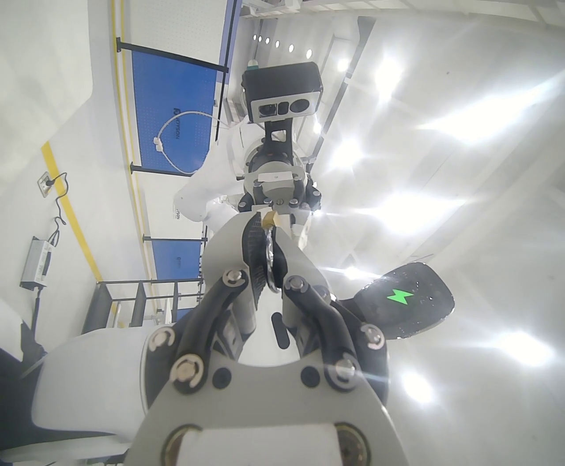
distance from camera to the spot at (374, 250): 4.64 meters
the spot at (301, 425) distance to camera: 0.05 meters
est. distance the spot at (374, 250) to the spot at (239, 162): 4.88 meters
the spot at (239, 162) compared to the spot at (137, 278), nearer: the spot at (239, 162)
